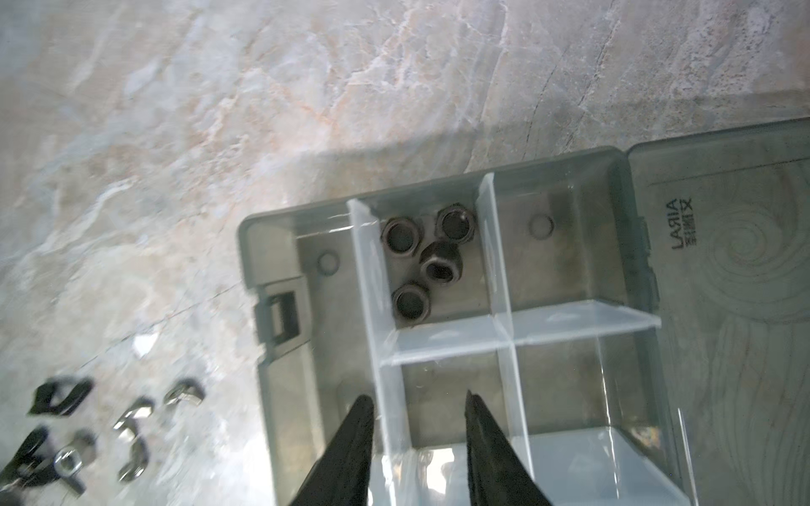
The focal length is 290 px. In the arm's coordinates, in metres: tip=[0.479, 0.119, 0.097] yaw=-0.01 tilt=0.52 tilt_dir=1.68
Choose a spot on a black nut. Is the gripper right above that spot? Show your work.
Black nut: at (440, 259)
Going straight down, the gripper lands at: (419, 341)
Gap right in the image ≈ 0.012 m
Gap up in the image ≈ 0.050 m
Image right, in the arm's axes = (cos(yaw), sin(yaw)) = (cos(-0.01), sin(-0.01)) = (1.000, -0.010)
Image up, in the arm's axes = (-sin(yaw), cos(yaw)) = (0.010, 1.000)
Move = gap right × image right + gap up × image up = 0.012 × (1.000, -0.010) + 0.050 × (0.010, 1.000) = (0.013, 0.050) m
Goal = tip + move = (0.479, 0.119) + (0.013, 0.050) = (0.492, 0.169) m
Length of the move = √(0.013² + 0.050²) = 0.052 m
Lined up (within 0.02 m)? 0.052 ≥ 0.02, so no
